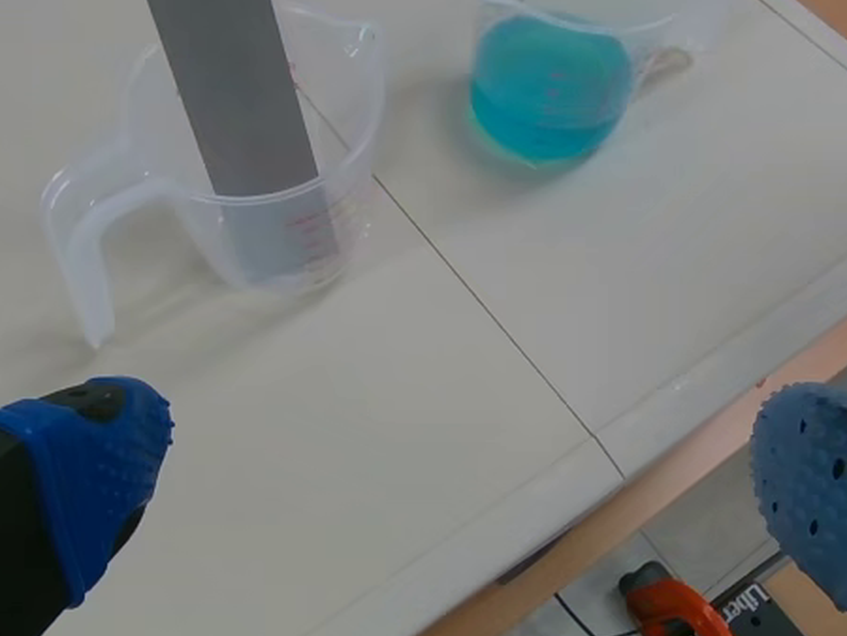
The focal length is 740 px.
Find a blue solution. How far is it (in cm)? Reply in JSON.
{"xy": [550, 91], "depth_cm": 32.0}
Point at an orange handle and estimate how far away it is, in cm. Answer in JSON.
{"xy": [669, 599], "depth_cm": 48.2}
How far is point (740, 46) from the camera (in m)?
0.398
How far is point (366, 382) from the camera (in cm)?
30.7
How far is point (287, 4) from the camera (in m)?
0.381
